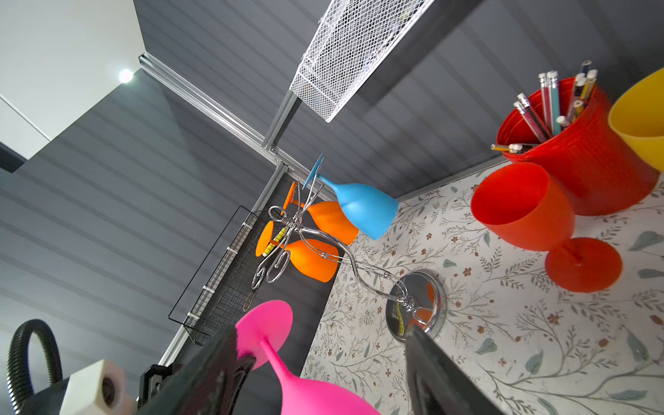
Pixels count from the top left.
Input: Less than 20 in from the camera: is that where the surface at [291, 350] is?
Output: nope
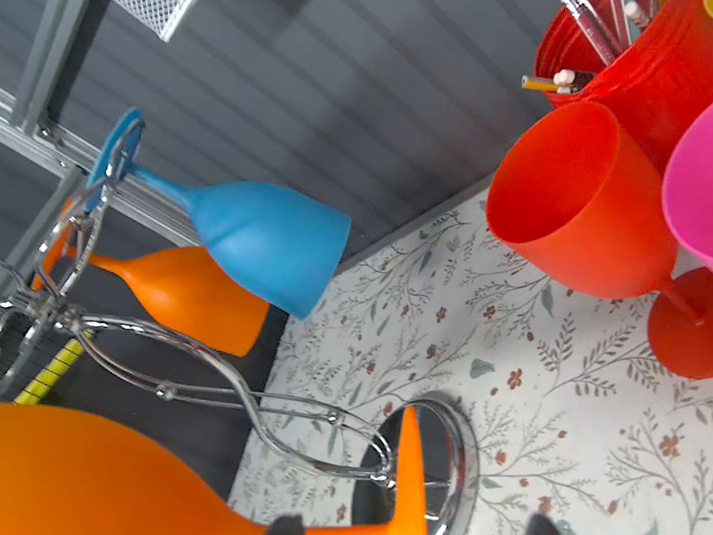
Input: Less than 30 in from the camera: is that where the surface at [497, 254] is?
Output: yep
